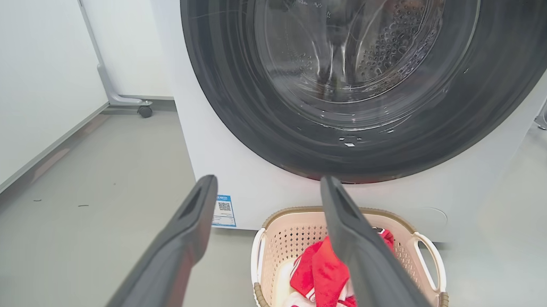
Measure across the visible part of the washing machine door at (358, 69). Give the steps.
Real size ≈ 45.2 cm
Opposite edges: (193, 69), (545, 69)
Apparent size = 545 − 193 = 352 px
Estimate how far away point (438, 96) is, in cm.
37.9
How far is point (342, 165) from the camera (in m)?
0.427
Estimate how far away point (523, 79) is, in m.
0.310
